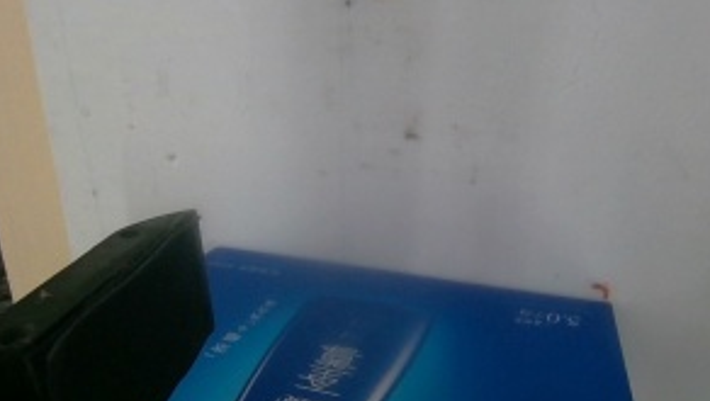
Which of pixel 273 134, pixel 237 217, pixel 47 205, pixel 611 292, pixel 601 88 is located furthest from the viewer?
pixel 47 205

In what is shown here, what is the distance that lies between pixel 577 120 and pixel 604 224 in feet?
0.190

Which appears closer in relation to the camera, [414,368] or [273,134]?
[414,368]

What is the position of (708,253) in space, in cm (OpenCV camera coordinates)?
(18.3, 2.8, 25.4)

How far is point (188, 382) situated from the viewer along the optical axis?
21.2 cm

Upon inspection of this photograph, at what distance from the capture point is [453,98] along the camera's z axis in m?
0.275

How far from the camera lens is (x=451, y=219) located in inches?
11.59

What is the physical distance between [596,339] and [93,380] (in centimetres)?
23.3

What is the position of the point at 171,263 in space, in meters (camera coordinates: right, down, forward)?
(-0.028, 0.010, 0.084)

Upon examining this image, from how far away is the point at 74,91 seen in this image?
354 mm

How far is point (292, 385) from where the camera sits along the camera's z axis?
0.689 ft

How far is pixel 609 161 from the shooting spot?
0.258 meters

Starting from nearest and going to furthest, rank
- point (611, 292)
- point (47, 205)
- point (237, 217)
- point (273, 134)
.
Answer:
point (611, 292), point (273, 134), point (237, 217), point (47, 205)

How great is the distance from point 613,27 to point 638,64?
21 mm

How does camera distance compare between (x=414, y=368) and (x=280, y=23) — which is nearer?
(x=414, y=368)

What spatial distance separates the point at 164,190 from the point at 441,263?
0.185 meters

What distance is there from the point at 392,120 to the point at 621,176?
12.4cm

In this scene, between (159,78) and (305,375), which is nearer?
(305,375)

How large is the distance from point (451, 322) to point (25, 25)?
0.326 metres

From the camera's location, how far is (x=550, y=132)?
26.3cm

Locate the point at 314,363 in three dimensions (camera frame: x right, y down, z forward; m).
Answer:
(-0.016, 0.069, 0.224)

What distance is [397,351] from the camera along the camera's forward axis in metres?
0.234

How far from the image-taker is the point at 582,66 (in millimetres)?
250
